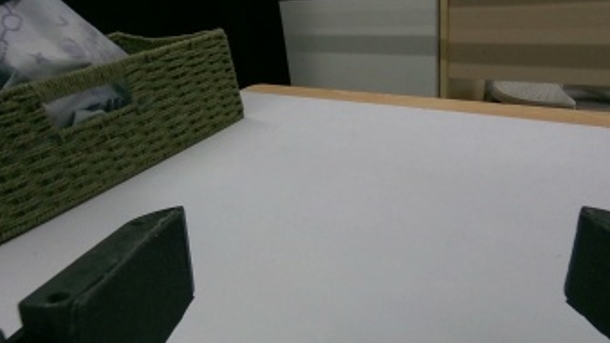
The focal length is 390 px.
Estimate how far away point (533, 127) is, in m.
0.419
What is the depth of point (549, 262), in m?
0.248
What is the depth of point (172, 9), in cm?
151.2
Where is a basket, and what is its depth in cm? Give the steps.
Pixel: (38, 166)
Opposite edges: (57, 77), (111, 186)
Size in pixels = √((111 − 57)² + (186 − 77)²) = 122 px
Real size ≈ 11.4 cm
Distance from the camera = focal length × real size ÷ size in pixels = 390 × 11.4 ÷ 122 = 36.4 cm
